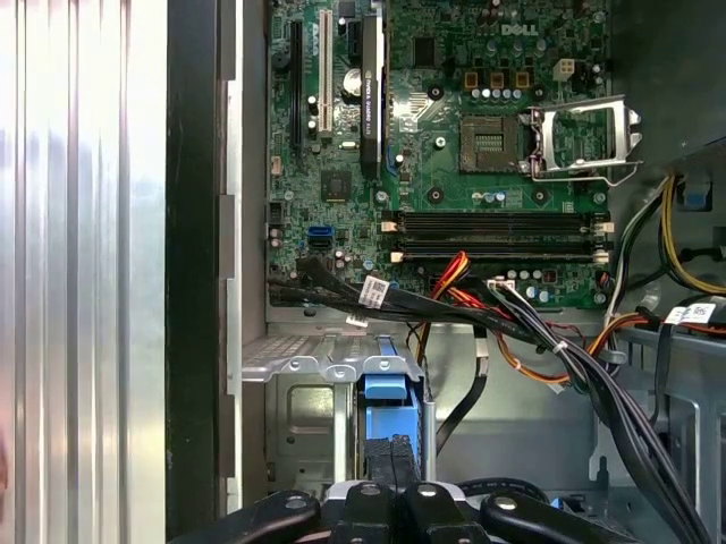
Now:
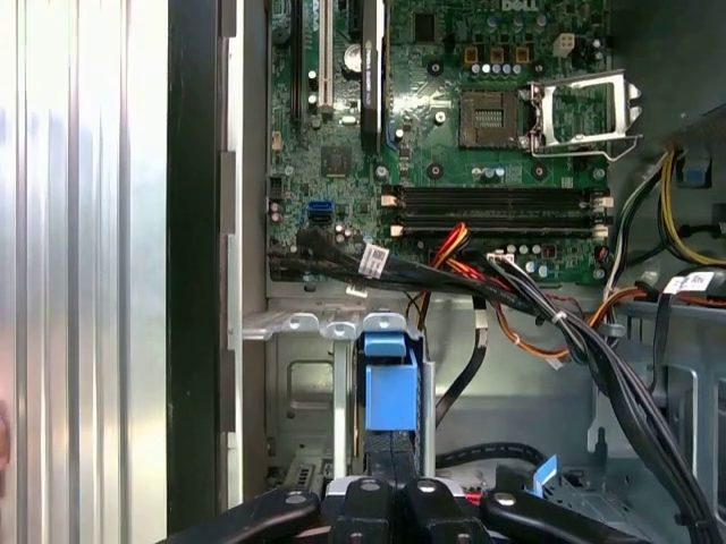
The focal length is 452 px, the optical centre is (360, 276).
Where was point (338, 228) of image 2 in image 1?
[338, 253]
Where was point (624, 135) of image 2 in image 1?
[624, 161]
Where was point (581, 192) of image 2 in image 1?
[581, 216]
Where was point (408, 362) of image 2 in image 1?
[409, 403]
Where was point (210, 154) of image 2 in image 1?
[209, 197]
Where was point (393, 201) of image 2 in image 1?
[393, 227]
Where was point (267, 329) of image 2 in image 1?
[266, 367]
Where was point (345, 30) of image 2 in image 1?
[345, 54]
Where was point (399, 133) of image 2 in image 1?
[399, 158]
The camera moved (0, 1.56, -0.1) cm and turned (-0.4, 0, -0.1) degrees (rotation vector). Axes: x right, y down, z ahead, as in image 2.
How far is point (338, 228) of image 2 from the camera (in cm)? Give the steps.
Match in image 1: (338, 253)
Lens distortion: small
Corrected for the turn = (338, 253) rotated by (0.4, 0, 0.1) degrees = (338, 250)
Shift in y = 250 - 228 = 22 px
Pixels from centre = 250 - 276 = -26 px
Depth = (focal length * move down - pixels from centre * move ahead) / shift = (452 * 1.56 - (-26) * (-0.1)) / 22 = (705.12 - 2.6) / 22 = 702.52 / 22 = 31.9 cm
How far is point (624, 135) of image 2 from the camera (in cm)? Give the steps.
Match in image 1: (624, 161)
Lens distortion: small
Corrected for the turn = (624, 161) rotated by (0.4, 0, 0.1) degrees = (625, 158)
Shift in y = 158 - 135 = 23 px
Pixels from centre = 158 - 276 = -118 px
Depth = (focal length * move down - pixels from centre * move ahead) / shift = (452 * 1.56 - (-118) * (-0.1)) / 23 = (705.12 - 11.8) / 23 = 693.32 / 23 = 30.1 cm
